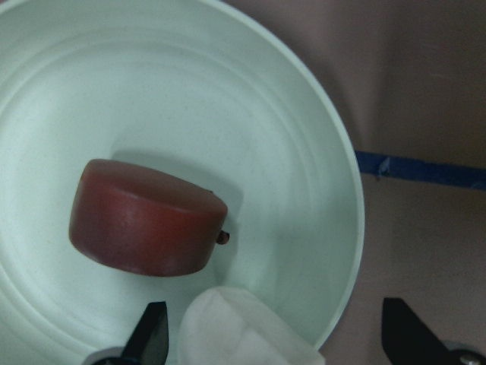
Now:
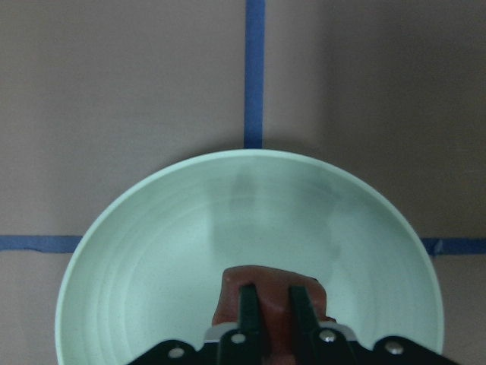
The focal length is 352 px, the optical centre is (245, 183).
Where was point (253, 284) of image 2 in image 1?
moved
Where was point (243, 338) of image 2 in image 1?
on the gripper
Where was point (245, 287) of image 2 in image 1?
moved
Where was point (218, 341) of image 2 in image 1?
on the gripper
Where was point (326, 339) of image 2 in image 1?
on the gripper
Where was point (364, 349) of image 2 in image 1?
on the gripper
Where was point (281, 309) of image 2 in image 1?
on the gripper
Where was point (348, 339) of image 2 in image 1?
on the gripper
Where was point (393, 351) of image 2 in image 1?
on the gripper
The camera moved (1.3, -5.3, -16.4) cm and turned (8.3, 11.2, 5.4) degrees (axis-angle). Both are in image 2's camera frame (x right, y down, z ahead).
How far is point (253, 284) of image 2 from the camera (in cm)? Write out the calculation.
Same point in image 1: it moved, so can't triangulate
Depth ≈ 16.0 cm
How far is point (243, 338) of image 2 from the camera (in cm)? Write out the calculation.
Same point in image 1: it moves with the camera, so can't triangulate
Depth ≈ 11.4 cm
